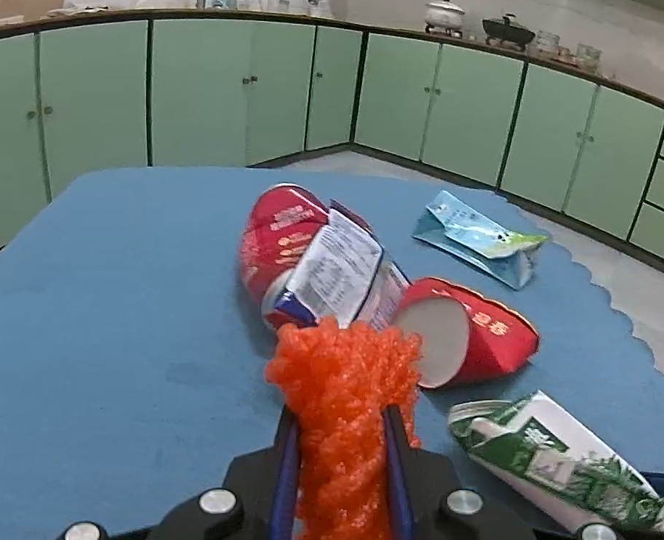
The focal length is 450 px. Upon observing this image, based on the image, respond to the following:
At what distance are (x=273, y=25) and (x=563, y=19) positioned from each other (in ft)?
5.474

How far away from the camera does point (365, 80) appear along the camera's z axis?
8.055 ft

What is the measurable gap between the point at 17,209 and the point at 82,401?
1392 mm

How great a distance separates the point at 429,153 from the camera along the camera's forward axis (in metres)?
2.384

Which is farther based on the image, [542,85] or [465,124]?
[465,124]

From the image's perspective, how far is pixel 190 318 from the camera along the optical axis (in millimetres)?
277

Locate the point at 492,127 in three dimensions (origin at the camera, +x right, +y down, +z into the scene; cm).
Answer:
(81.4, -74.7, 211.0)

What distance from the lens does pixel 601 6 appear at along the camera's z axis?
1.888 meters

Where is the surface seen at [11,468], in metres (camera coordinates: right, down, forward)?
(-0.156, 0.091, 0.157)

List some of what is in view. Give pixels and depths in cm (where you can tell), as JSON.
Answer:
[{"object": "orange foam fruit-net sleeve", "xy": [361, 489]}, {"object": "cup", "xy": [473, 337], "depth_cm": 22.0}]

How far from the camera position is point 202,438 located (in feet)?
0.645

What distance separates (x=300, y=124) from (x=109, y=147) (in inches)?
41.91

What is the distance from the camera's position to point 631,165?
5.634 feet

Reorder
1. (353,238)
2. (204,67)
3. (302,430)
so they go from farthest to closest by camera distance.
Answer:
(204,67)
(353,238)
(302,430)

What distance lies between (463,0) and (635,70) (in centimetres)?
114.3

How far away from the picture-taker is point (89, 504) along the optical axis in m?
0.153

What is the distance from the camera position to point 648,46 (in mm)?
1810

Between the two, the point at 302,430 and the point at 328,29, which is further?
the point at 328,29
